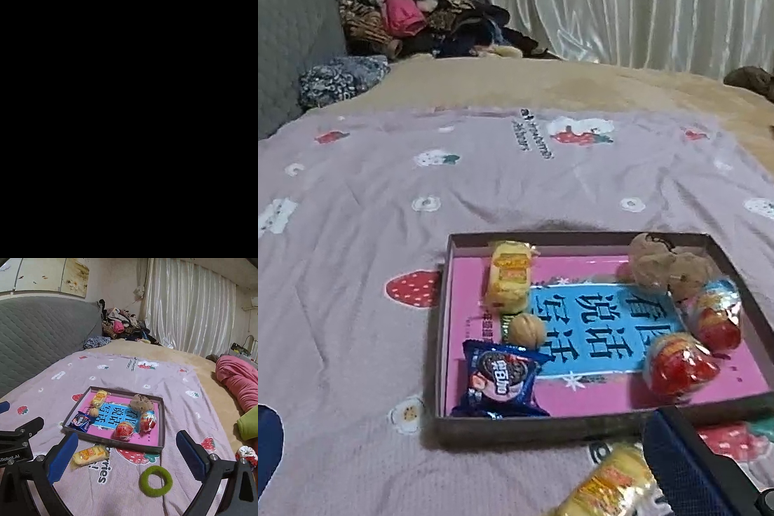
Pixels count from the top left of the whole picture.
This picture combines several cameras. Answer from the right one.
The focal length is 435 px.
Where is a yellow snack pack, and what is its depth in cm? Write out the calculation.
Position in the image: (509, 274)
Opposite edges: (488, 275), (531, 280)
Size in the image = sqrt((531 - 488)**2 + (280 - 275)**2) = 43 px
Actual size ~ 4.1 cm
Distance = focal length * actual size / size in the image = 435 * 4.1 / 43 = 41.5 cm
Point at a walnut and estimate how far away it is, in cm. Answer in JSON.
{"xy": [527, 330], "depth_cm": 35.6}
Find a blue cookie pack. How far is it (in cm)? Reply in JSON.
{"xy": [498, 378], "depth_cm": 31.8}
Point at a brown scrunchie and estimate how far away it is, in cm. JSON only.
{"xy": [663, 259], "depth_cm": 38.8}
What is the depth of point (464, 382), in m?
0.345
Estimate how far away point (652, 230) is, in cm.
49.3
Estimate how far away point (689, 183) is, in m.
0.586
